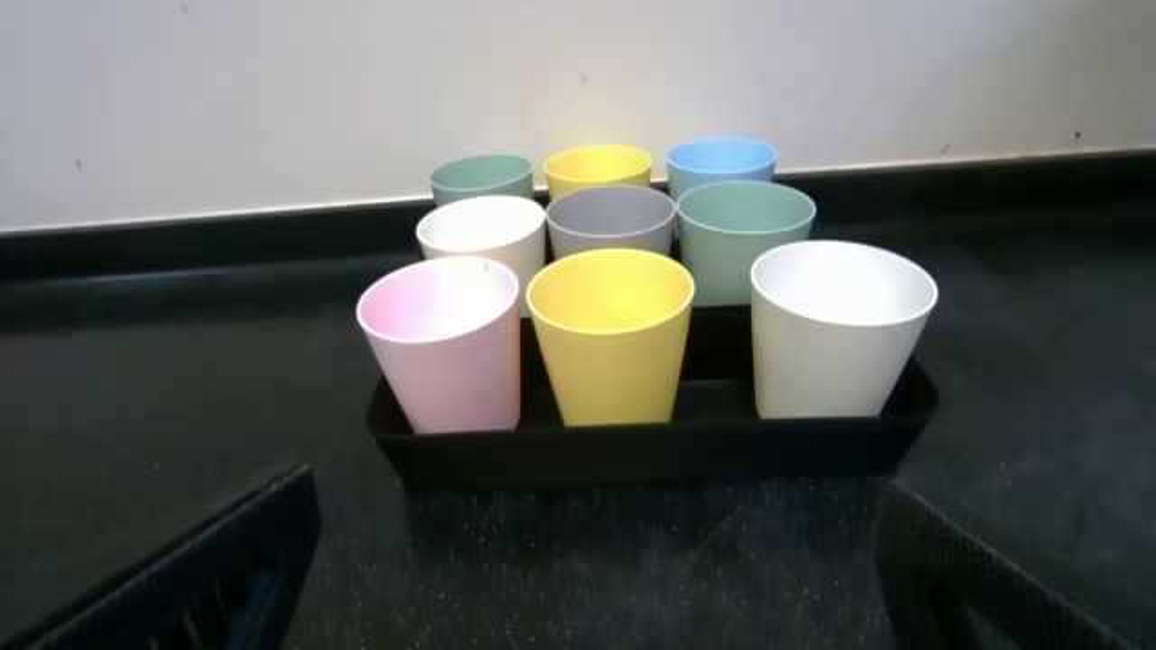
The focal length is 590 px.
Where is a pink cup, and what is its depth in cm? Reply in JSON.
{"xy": [443, 343], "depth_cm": 26.2}
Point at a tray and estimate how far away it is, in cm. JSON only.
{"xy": [652, 450], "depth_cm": 28.7}
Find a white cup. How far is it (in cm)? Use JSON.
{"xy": [840, 329], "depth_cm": 25.9}
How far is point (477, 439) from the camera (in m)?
0.28
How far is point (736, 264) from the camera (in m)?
0.36
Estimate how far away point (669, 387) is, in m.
0.30
